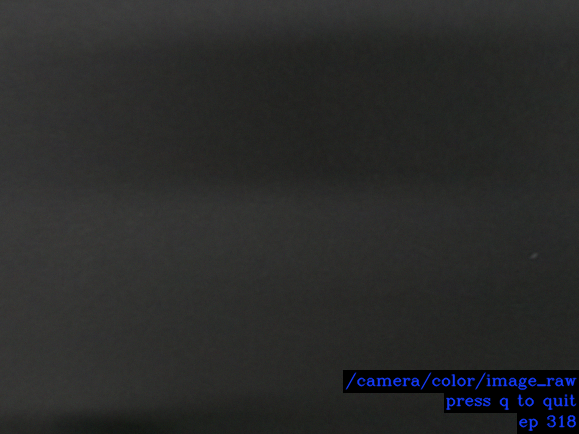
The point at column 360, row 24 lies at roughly 147 mm from the camera.
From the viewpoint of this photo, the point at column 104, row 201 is 153 mm away.
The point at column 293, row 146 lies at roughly 153 mm from the camera.
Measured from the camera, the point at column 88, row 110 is 147 mm away.
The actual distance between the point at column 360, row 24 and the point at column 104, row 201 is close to 60 mm.
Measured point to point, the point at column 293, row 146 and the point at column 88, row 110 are 41 mm apart.
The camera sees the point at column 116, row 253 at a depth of 156 mm.
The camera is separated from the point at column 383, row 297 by 163 mm.
